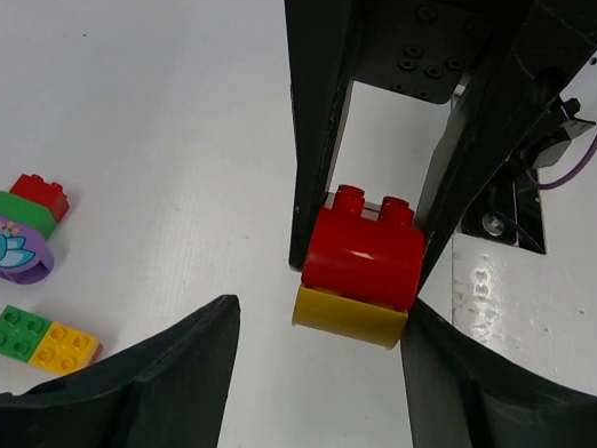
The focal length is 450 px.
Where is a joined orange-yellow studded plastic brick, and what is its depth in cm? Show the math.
Pixel: (326, 311)
Edge pixels: (295, 303), (402, 332)
Size in the image = √((402 - 295)² + (332 - 303)²) = 111 px
Physical size ≈ 3.1 cm
Distance = focal length × physical size / size in the image = 450 × 3.1 / 111 = 12.6 cm
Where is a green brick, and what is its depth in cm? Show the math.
Pixel: (18, 330)
Edge pixels: (4, 354), (28, 313)
Size in the image = √((28 - 4)² + (354 - 313)²) = 48 px
Physical size ≈ 3.0 cm
Distance = focal length × physical size / size in the image = 450 × 3.0 / 48 = 28.1 cm
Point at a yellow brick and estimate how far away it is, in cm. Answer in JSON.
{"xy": [66, 350], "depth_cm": 30.9}
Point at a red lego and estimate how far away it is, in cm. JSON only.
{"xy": [31, 188], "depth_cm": 34.6}
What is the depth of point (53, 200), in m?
0.349
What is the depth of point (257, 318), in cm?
39.7
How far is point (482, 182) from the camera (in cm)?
12.6
